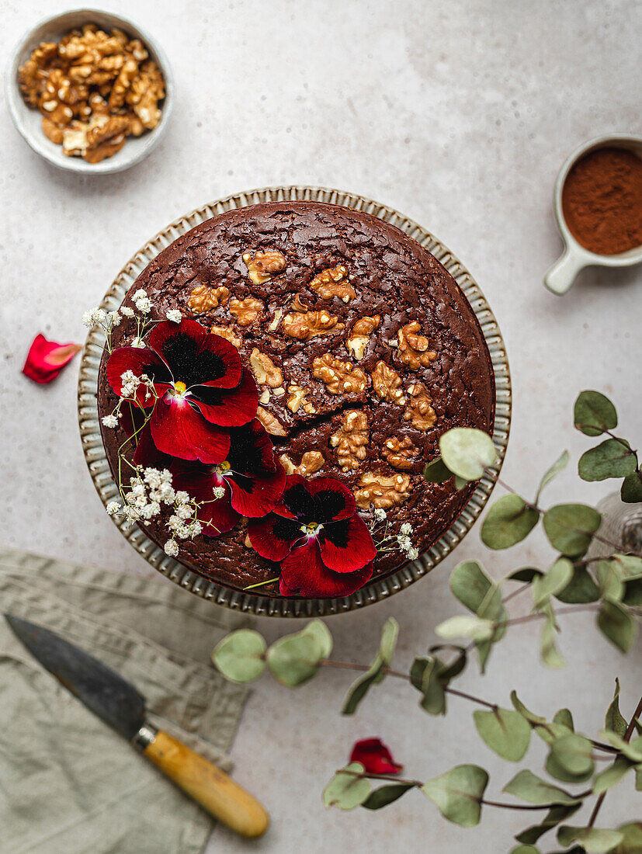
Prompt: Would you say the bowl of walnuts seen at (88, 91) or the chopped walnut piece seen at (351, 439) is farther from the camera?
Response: bowl of walnuts

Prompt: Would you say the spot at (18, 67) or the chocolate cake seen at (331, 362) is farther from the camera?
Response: spot at (18, 67)

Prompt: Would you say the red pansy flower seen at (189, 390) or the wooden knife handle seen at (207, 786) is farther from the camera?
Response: wooden knife handle

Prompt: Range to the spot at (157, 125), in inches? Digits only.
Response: 27.4

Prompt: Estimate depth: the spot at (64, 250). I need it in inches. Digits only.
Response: 28.2

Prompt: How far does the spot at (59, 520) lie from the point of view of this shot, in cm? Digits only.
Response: 72.5

